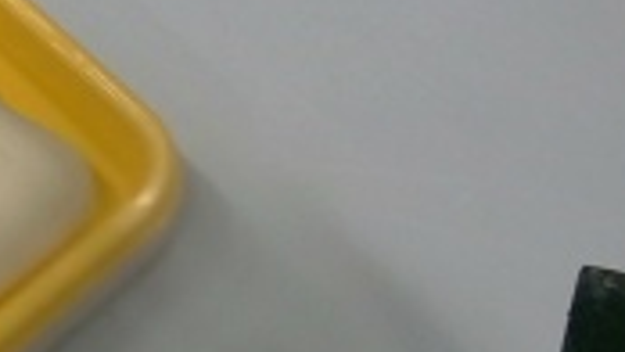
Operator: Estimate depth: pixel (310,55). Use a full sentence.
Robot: In camera coordinates, pixel (310,55) has a depth of 26.2 centimetres.
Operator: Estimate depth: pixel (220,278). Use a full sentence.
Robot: In camera coordinates, pixel (220,278) has a depth of 21.6 centimetres.
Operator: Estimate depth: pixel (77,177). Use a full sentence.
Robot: In camera coordinates, pixel (77,177) has a depth of 17.8 centimetres.
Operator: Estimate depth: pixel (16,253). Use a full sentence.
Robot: In camera coordinates, pixel (16,253) has a depth of 16.6 centimetres.
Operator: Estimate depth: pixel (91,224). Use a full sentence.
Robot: In camera coordinates, pixel (91,224) has a depth of 18.7 centimetres.
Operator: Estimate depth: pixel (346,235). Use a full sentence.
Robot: In camera coordinates, pixel (346,235) has a depth of 23.3 centimetres.
